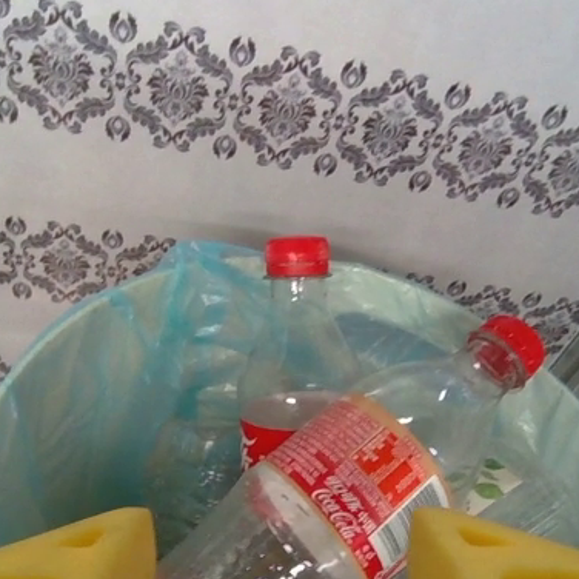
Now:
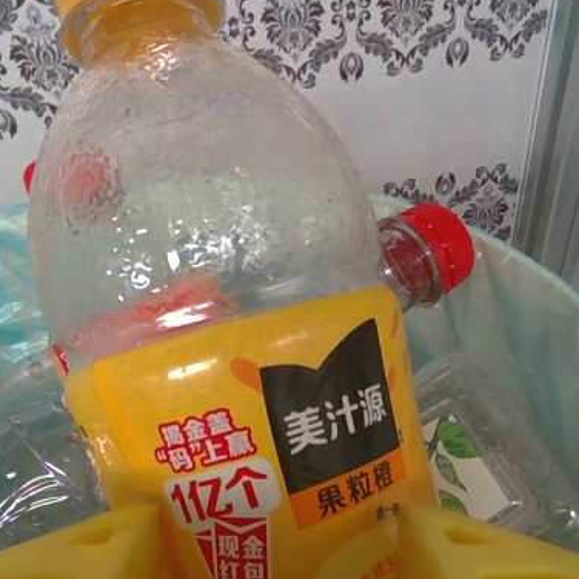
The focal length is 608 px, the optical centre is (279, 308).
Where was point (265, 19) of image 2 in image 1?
[464, 143]
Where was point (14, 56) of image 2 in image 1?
[262, 104]
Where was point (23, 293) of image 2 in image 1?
[231, 320]
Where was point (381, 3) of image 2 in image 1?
[555, 162]
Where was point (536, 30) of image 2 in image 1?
out of view
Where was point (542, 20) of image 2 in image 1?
out of view
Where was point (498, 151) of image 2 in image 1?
out of view
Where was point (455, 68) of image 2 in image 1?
out of view
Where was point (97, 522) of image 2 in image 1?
on the gripper
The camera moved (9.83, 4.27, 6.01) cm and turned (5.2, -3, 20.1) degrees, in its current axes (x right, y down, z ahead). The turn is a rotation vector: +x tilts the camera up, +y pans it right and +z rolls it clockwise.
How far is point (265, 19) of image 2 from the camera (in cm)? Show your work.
In image 1: (464, 143)
Lens distortion: small
Corrected for the turn = (464, 143) rotated by (-5.2, 3, -20.1) degrees = (435, 140)
Disparity in x = 435 - 265 = 170 px
Pixels from centre = 435 - 279 = 156 px
Depth = (focal length * move right - pixels from centre * move ahead) / disparity = (608 * 9.83 - 156 * 6.01) / 170 = (5976.64 - 937.56) / 170 = 5039.08 / 170 = 29.6 cm
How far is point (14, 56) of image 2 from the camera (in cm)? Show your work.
In image 1: (262, 104)
Lens distortion: small
Corrected for the turn = (262, 104) rotated by (-5.2, 3, -20.1) degrees = (235, 175)
Disparity in x = 235 - 14 = 221 px
Pixels from centre = 235 - 279 = -44 px
Depth = (focal length * move right - pixels from centre * move ahead) / disparity = (608 * 9.83 - (-44) * 6.01) / 221 = (5976.64 - (-264.44)) / 221 = 6241.08 / 221 = 28.2 cm
